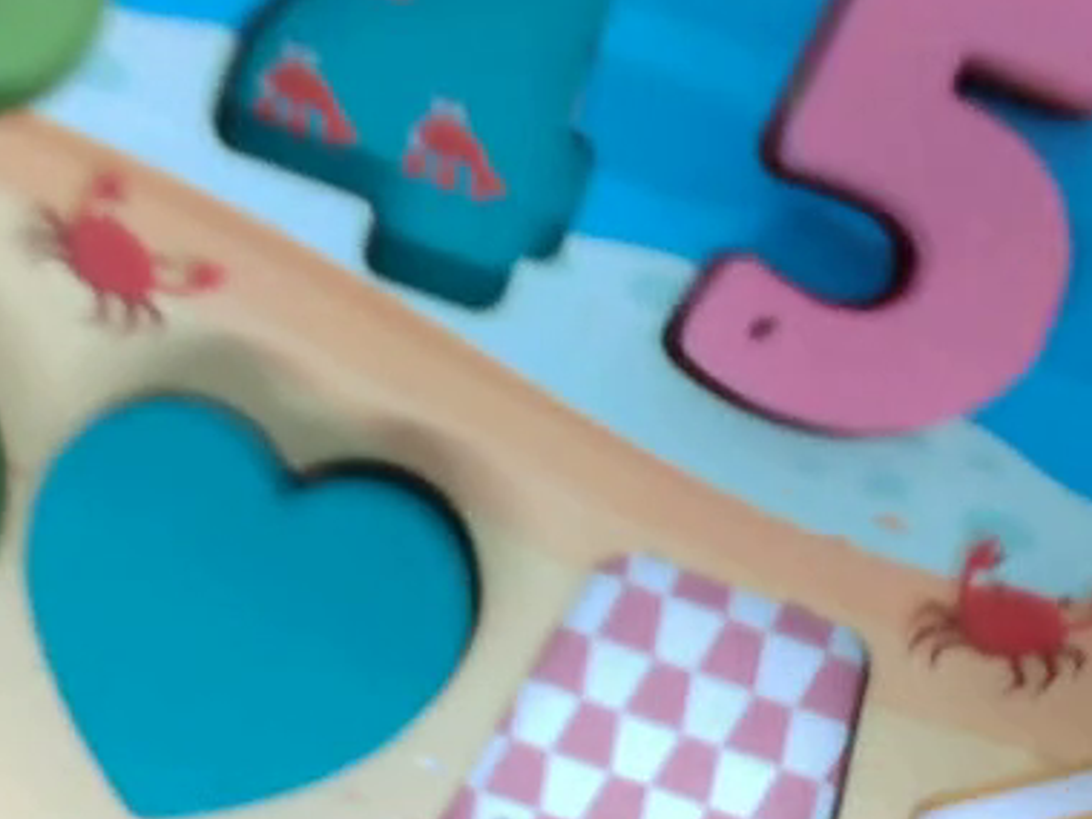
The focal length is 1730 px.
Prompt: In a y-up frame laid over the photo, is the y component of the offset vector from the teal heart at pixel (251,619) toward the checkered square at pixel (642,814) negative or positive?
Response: negative

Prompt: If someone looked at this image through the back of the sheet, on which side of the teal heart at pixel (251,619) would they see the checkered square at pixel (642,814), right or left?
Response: left

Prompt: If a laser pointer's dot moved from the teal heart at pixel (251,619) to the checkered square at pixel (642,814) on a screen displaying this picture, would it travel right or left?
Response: right

